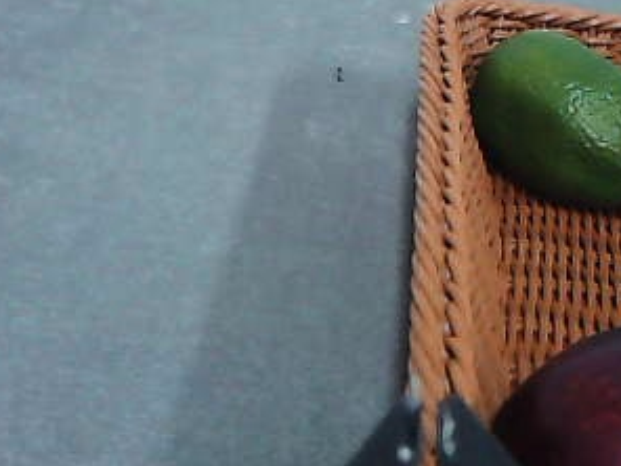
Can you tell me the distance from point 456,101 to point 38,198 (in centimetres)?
15.3

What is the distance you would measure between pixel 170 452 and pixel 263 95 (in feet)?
0.691

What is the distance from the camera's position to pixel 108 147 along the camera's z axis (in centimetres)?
38.9

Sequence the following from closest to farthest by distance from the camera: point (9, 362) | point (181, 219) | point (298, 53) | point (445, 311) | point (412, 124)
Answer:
point (445, 311)
point (9, 362)
point (181, 219)
point (412, 124)
point (298, 53)

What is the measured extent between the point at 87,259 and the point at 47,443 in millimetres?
80

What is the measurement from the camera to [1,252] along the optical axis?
32.9 centimetres

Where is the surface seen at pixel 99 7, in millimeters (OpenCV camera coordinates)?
(-105, -114, 495)

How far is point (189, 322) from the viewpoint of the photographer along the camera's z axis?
12.23 inches

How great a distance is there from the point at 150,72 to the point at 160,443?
22.0 cm

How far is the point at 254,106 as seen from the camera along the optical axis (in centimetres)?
43.0

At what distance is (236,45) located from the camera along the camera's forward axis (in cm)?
47.7

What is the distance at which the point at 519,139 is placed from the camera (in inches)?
13.98

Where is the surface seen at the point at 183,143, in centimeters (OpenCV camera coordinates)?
(-5.1, -3.6, 39.6)

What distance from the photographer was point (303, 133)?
16.32 inches

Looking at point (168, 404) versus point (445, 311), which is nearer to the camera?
point (445, 311)

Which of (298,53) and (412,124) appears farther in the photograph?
(298,53)

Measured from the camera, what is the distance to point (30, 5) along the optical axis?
1.599 feet

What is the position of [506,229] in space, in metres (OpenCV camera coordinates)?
(0.072, -0.001, 0.348)

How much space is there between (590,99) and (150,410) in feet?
0.614

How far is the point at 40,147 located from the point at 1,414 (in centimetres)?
13.9

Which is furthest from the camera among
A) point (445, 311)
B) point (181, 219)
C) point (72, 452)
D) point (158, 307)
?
point (181, 219)

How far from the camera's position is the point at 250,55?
0.470m
